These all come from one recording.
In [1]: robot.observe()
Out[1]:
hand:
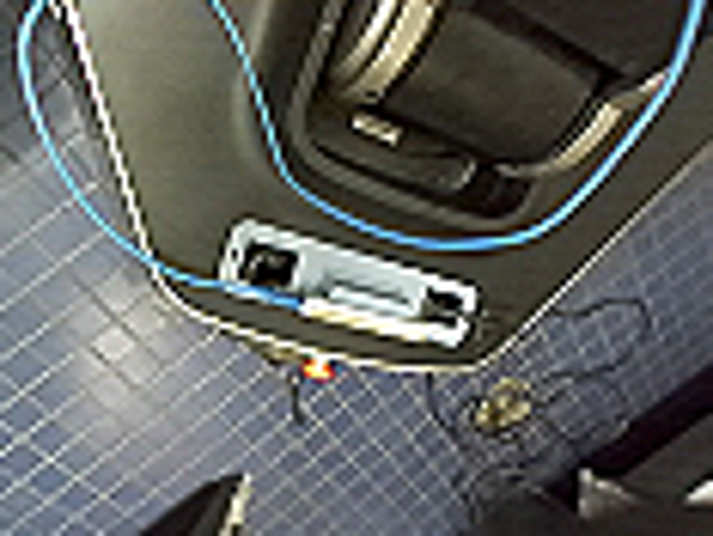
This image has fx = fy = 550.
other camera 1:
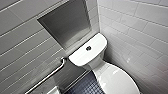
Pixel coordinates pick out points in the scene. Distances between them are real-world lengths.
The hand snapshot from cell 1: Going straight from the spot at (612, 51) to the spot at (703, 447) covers 97.5 cm.
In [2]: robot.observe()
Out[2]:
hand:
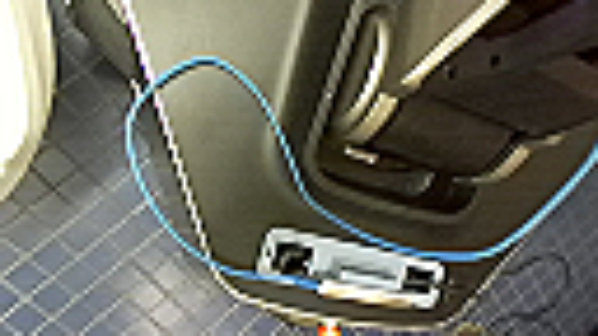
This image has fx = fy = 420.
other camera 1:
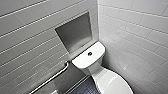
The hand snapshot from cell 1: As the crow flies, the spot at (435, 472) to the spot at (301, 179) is 83.1 cm.
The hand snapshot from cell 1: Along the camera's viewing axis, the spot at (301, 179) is 39.2 cm out.
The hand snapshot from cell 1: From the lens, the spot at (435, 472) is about 105.7 cm away.
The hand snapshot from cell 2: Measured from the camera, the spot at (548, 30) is 24.8 cm away.
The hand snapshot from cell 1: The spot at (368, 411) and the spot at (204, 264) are 62.4 cm apart.
